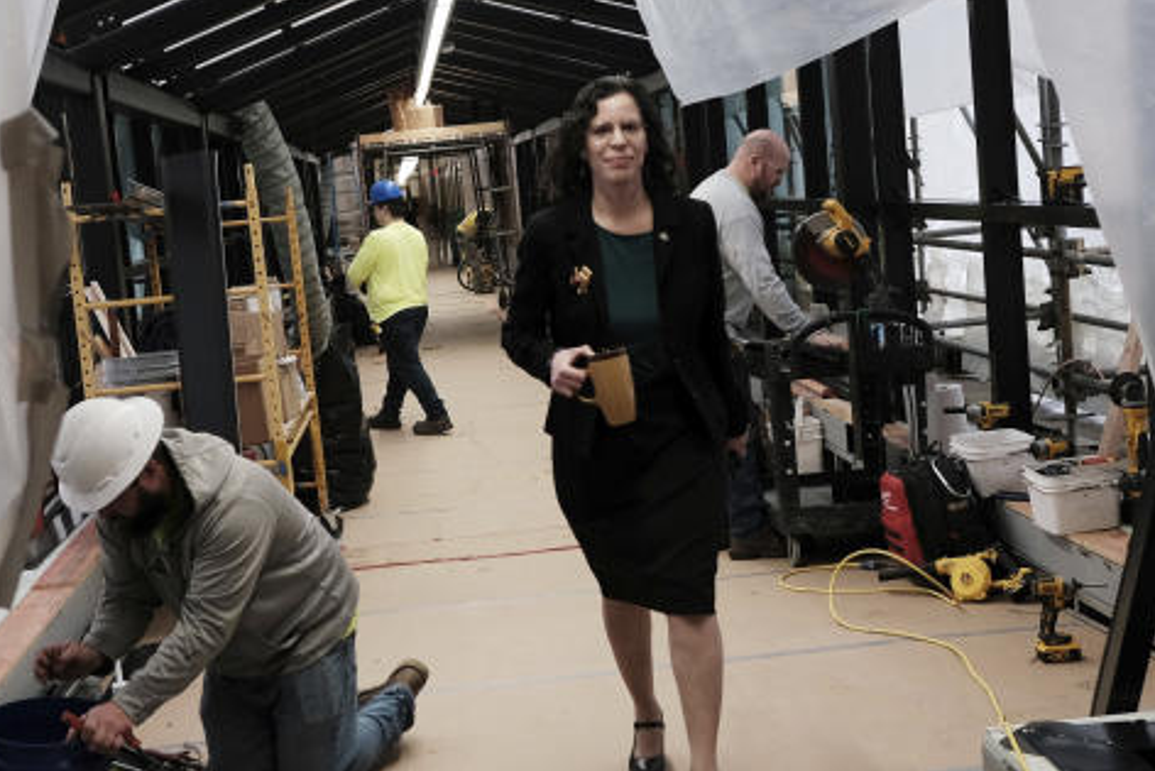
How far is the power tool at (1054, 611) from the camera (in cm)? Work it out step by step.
Edges: (1046, 575), (1061, 664)
True size across the view ≈ 29.6 cm
Size in the image = √((1061 - 1046)² + (664 - 575)²) = 90 px
Focal length ≈ 1360 px
Distance = focal length · true size / size in the image = 1360 · 29.6 / 90 = 447.3 cm
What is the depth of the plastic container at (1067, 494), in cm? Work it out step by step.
Edges: (1027, 498), (1123, 498)
True size across the view ≈ 34.0 cm
Size in the image = 1123 - 1027 = 96 px
Distance = focal length · true size / size in the image = 1360 · 34.0 / 96 = 481.7 cm
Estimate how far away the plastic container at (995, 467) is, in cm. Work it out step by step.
Edges: (947, 447), (1031, 447)
True size across the view ≈ 33.1 cm
Size in the image = 1031 - 947 = 84 px
Distance = focal length · true size / size in the image = 1360 · 33.1 / 84 = 535.9 cm
